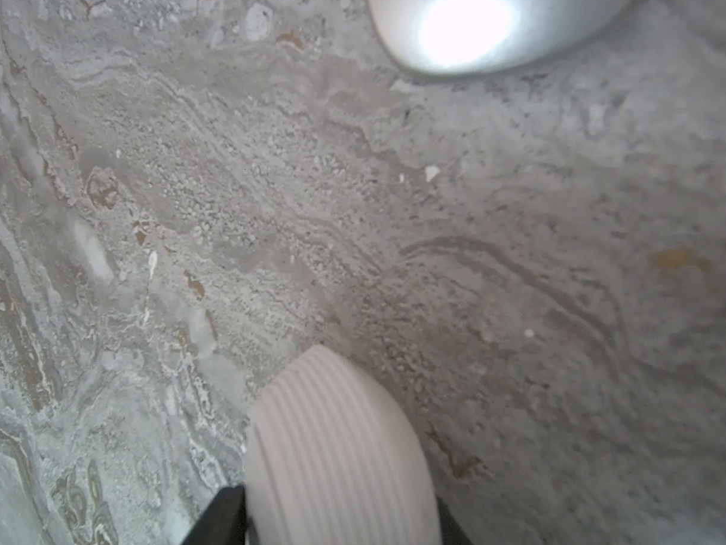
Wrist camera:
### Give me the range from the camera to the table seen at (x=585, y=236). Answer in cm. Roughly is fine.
It's roughly 9 cm from the lens.

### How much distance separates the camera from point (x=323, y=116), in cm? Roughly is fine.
Looks like 11 cm.

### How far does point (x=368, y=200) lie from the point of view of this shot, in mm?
It's about 108 mm away.

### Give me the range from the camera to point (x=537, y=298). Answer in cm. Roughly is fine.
9 cm, roughly.

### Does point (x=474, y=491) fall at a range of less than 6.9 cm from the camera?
no

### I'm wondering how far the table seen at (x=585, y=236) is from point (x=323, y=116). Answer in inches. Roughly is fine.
It comes to 3 in.

